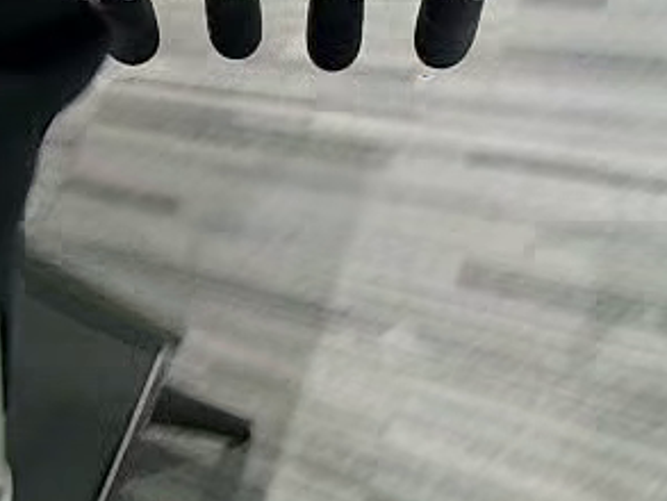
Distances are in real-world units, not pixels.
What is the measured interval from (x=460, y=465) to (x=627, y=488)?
125mm

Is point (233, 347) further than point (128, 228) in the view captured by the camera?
No

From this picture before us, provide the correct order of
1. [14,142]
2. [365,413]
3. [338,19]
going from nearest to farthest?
[14,142], [338,19], [365,413]

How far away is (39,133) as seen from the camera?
2.76 inches

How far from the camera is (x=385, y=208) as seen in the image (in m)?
0.735

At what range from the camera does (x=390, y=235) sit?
0.723 m

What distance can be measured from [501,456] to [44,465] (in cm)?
38.5

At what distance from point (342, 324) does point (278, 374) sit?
7.8 centimetres

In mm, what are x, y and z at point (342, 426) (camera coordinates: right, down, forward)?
(6, 158, 656)

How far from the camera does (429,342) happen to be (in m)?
0.668

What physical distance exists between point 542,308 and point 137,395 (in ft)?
1.240

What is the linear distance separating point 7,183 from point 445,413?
60.3 cm

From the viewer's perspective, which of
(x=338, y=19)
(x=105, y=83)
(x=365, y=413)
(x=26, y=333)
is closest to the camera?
(x=338, y=19)

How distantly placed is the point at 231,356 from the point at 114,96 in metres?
0.400

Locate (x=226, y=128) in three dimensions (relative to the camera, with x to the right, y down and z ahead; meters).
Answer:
(-0.127, -0.143, 0.831)

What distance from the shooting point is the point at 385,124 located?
2.549 ft

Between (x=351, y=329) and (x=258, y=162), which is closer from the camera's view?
(x=351, y=329)

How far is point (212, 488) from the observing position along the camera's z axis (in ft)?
2.175

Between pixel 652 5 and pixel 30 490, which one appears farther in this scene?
pixel 652 5

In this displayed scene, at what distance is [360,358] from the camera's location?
0.678m

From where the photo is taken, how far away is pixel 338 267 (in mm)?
723

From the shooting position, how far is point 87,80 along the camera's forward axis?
0.074m

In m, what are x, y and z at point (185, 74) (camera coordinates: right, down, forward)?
(-0.187, -0.222, 0.883)
